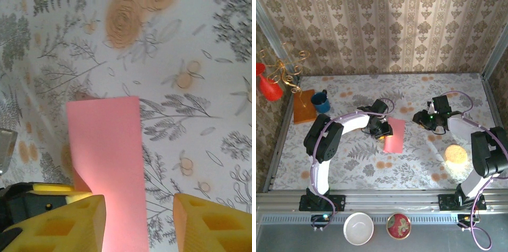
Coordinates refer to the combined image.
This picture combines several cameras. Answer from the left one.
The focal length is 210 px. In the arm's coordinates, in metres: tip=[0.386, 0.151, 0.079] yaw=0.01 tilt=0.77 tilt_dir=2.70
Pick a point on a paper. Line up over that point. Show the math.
Paper: pixel (106, 152)
Going straight down, the gripper lands at: (201, 166)
Gap right in the picture: about -0.099 m
Gap up in the picture: about -0.006 m (measured parallel to the ground, though from here the point appears above the landing spot)
Picture right, in the arm's axes = (cos(yaw), sin(yaw)) = (cos(0.01), sin(0.01)) = (1.000, 0.010)
Picture up, in the arm's axes = (-sin(yaw), cos(yaw)) = (-0.010, 1.000)
Move = gap right * picture right + gap up * picture up = -0.099 * (1.000, 0.010) + (-0.006) * (-0.010, 1.000) = (-0.099, -0.007) m
Goal = tip + move = (0.386, 0.151) + (-0.099, -0.007) = (0.287, 0.144) m
Length of the move = sqrt((-0.099)^2 + (-0.007)^2) = 0.099 m
Lined up before moving (within 0.02 m)? 0.099 >= 0.02, so no
